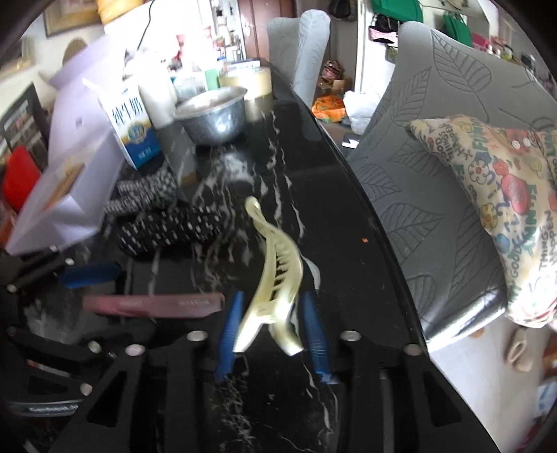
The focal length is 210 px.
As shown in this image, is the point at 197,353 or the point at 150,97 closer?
the point at 197,353

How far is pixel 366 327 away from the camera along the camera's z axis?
0.385ft

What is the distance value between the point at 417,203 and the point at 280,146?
211mm

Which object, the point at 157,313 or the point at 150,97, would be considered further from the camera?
the point at 150,97

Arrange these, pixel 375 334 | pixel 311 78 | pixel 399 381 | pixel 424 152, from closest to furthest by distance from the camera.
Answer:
pixel 399 381 < pixel 375 334 < pixel 424 152 < pixel 311 78

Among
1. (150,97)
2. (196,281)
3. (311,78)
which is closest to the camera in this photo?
(196,281)

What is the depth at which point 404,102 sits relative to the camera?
0.259 meters

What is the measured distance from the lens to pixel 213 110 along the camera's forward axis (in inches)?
7.50

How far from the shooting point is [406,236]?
276 mm

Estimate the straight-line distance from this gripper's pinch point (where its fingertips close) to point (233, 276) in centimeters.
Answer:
3.5

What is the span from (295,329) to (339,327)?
0.144ft

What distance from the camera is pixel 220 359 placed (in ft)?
0.221

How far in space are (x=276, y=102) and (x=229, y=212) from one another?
0.257m

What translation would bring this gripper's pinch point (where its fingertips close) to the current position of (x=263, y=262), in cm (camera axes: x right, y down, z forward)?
(-0.8, -2.0, 2.1)

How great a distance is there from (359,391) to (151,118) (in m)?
0.447

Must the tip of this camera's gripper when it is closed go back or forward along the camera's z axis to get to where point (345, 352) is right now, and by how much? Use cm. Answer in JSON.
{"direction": "back", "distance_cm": 5.9}

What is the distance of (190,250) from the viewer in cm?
16.1

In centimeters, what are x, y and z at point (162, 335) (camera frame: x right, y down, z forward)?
(-7.7, 6.7, 12.3)

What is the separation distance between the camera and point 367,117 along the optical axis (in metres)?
1.460

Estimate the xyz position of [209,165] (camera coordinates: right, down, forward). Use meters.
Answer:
(-0.072, -0.081, 0.222)

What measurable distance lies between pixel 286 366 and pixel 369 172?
1.167 ft

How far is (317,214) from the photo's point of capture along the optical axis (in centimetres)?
17.0

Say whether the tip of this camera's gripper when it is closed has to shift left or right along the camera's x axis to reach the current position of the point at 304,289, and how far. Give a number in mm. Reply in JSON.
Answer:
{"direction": "right", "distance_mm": 19}

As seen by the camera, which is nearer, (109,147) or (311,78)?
(109,147)

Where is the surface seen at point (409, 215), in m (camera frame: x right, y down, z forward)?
(0.202, -0.034, 0.274)

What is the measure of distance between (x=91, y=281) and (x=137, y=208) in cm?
8.6

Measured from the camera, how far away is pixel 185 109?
23.1 cm
